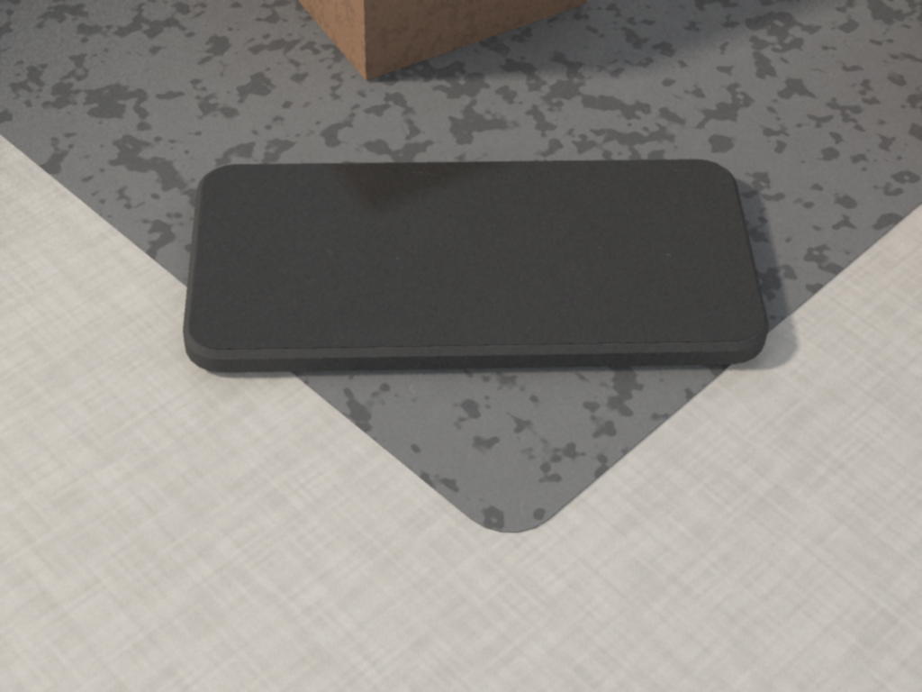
**Question:** How much distance lies between the spot at 626,177 and the phone at 471,267, point to point?
**Answer:** approximately 56 mm

**Question:** I'm trying to figure out if the spot at 313,34 or the phone at 471,267 is closer to the camera. Which?
**Answer:** the phone at 471,267

**Question:** Between the spot at 100,101 and the spot at 313,34, how far is it?
**Answer:** approximately 69 mm

**Question:** For this image, determine the depth of the spot at 893,286.
**Answer:** approximately 431 mm

**Question:** What's the distance between the spot at 893,286 and the spot at 190,484?
**Answer:** approximately 193 mm

